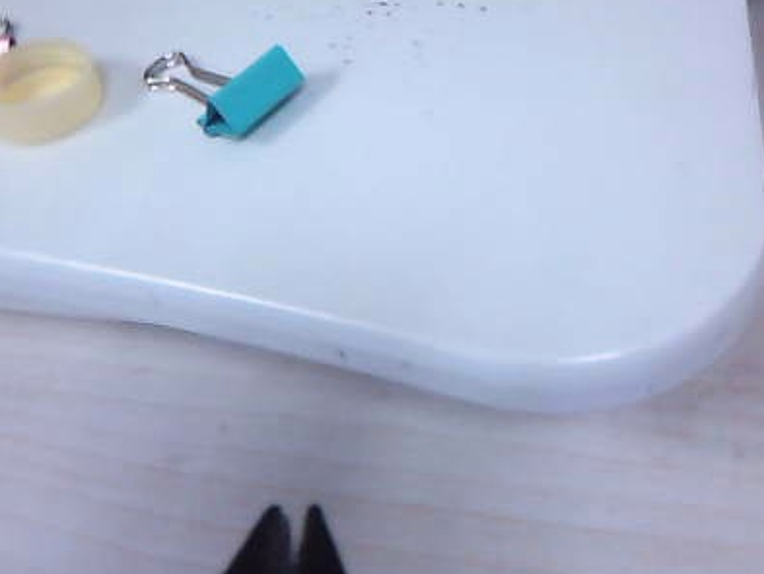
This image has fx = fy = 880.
Euclidean distance to the blue binder clip near (247,98) from fingertips (cm): 14
